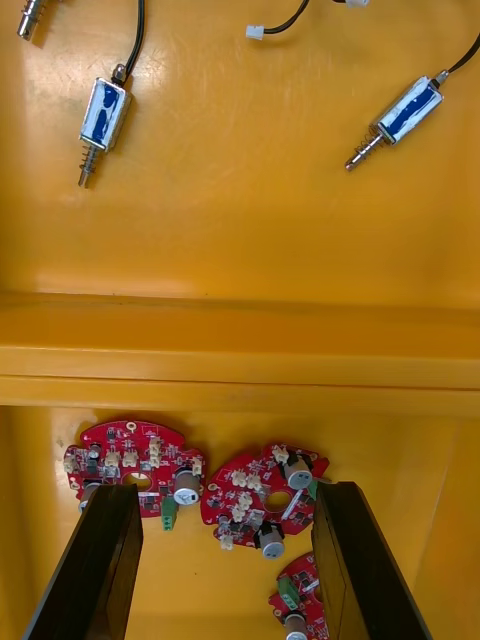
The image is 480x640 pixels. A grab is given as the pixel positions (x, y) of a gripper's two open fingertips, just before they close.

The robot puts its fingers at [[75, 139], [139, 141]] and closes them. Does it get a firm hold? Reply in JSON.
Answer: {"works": true}

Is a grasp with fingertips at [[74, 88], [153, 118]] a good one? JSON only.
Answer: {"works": true}

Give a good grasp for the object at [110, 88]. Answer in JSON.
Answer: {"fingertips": [[67, 121], [135, 155]]}

